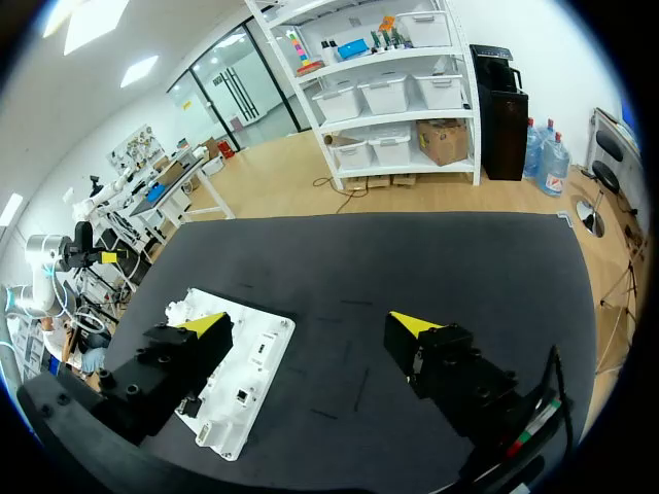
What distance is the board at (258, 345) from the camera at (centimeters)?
26.9 centimeters

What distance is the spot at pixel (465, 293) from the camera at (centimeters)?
22.7 centimeters

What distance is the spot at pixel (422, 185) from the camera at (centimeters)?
139.5 centimeters

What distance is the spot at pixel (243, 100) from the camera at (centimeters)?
275.4 centimeters

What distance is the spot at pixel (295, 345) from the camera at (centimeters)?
28.2 centimeters

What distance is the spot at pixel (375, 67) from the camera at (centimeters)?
120.3 centimeters

